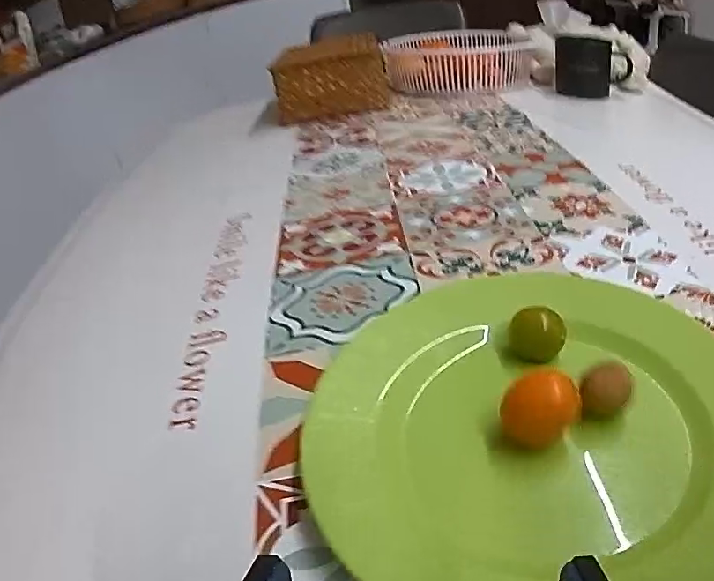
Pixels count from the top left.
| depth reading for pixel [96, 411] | 310 mm. |
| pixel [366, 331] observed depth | 283 mm. |
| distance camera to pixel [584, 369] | 254 mm. |
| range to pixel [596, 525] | 182 mm. |
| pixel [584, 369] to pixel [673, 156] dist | 397 mm. |
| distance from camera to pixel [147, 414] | 297 mm. |
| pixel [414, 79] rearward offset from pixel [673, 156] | 294 mm. |
